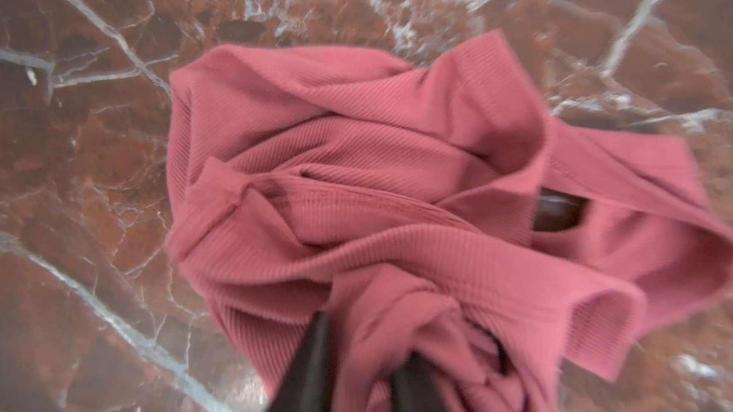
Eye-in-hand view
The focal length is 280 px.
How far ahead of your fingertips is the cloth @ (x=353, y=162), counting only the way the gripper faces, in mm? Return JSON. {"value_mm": 53}
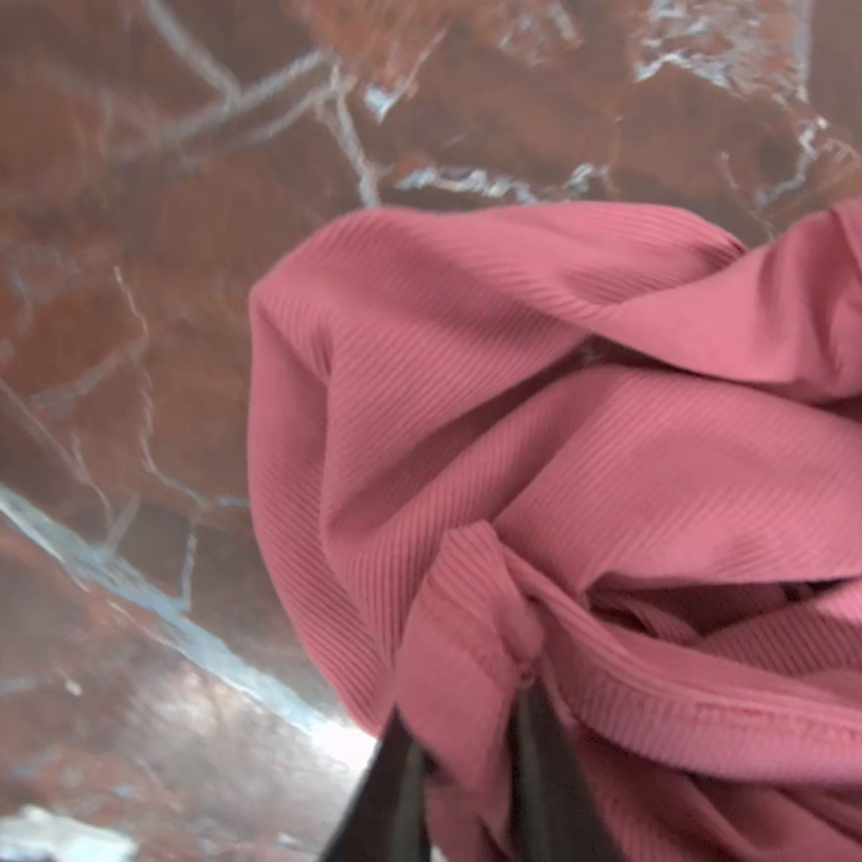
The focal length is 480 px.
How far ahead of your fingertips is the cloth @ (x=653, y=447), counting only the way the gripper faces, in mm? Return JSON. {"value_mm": 23}
